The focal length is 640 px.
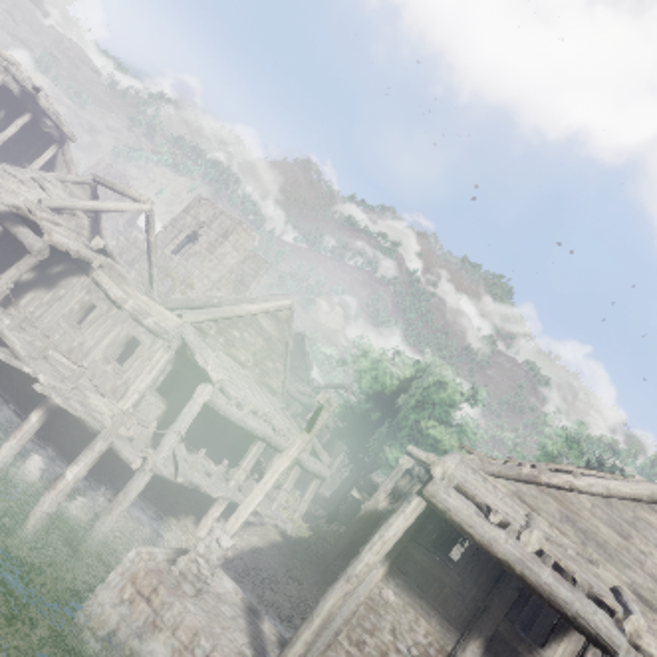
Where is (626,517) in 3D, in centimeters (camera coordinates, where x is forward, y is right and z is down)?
(1519, 692, 421)

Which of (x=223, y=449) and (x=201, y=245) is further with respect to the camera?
(x=201, y=245)

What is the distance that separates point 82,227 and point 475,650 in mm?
26577

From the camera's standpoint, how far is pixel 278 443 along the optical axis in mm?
24248

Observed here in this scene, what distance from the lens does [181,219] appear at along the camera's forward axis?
4333cm

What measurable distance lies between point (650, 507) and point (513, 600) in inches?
149

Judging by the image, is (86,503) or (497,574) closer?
(497,574)

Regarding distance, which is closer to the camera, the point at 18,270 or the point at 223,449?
the point at 18,270

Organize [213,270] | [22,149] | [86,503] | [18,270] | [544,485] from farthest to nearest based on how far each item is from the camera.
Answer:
1. [213,270]
2. [22,149]
3. [18,270]
4. [86,503]
5. [544,485]

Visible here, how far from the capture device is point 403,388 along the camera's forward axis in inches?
1550

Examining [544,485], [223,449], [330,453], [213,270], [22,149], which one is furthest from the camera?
[330,453]

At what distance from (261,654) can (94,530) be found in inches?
233

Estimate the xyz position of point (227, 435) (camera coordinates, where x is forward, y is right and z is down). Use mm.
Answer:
(25719, -3737, 3805)

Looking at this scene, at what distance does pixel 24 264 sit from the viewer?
20552mm

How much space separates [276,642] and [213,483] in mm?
6095

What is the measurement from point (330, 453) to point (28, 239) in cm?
3707

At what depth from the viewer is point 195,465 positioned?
20.3 meters

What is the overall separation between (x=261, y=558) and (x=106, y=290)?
10699mm

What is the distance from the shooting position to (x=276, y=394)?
27235mm

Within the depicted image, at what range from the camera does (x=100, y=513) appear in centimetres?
1954

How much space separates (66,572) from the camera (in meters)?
15.6

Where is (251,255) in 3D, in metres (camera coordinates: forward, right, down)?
(47.00, -5.56, -5.68)

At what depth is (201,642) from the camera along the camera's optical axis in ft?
43.9
